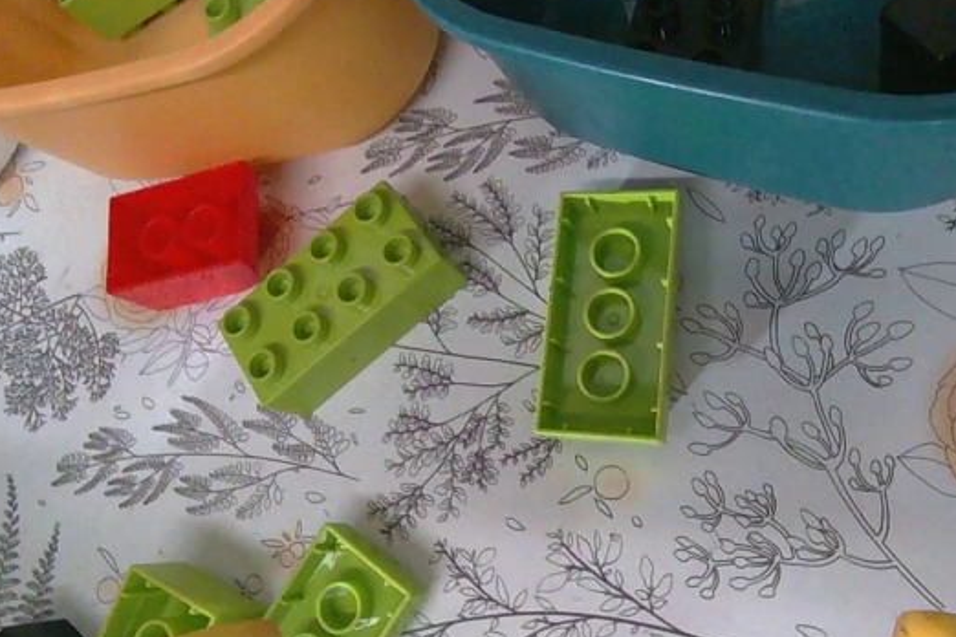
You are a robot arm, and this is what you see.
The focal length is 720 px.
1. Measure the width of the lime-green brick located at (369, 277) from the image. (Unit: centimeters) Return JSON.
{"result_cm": 3.6}
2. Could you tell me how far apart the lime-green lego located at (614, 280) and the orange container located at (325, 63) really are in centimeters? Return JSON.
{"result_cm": 9.1}
